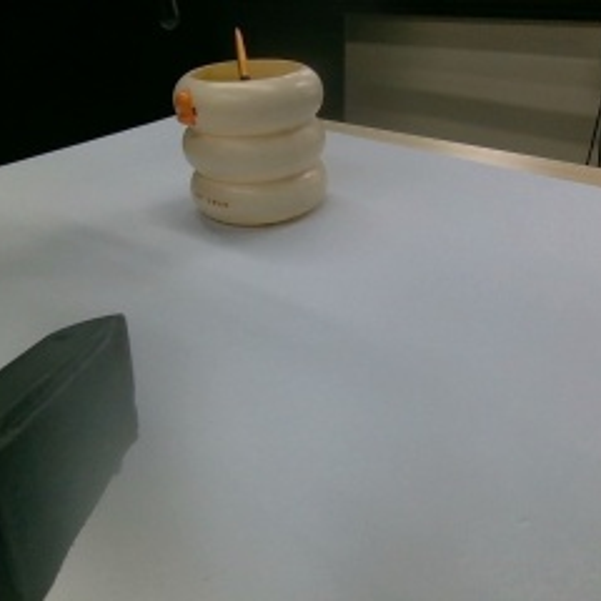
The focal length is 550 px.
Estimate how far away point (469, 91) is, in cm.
152.9
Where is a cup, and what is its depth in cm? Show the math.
Location: (251, 143)
Endpoints: (247, 80), (254, 223)
Size in the image = √((254 - 247)² + (223 - 80)²) = 143 px
Physical size ≈ 9.3 cm
Depth = focal length · physical size / size in the image = 550 · 9.3 / 143 = 35.8 cm
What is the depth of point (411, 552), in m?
0.178
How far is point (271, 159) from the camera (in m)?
0.361
